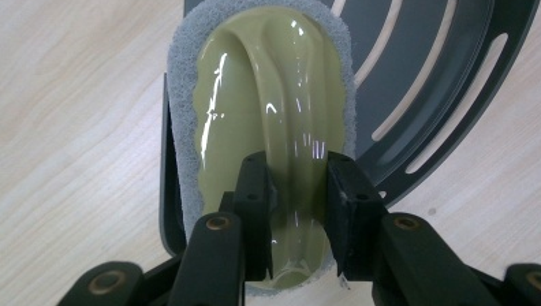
The camera is separated from point (x=370, y=191) by 7.9 cm.
The depth at point (x=109, y=29) is 20.4 cm.
The distance from the camera to the rack @ (x=429, y=82) is 22.5 cm.
The olive-green scrubber @ (x=272, y=109) sits 9.0 cm from the camera.
Between point (x=258, y=47) and point (x=402, y=204), the lens is nearest to point (x=258, y=47).
The rack @ (x=429, y=82) lies at a distance from the olive-green scrubber @ (x=272, y=109) of about 18.4 cm.
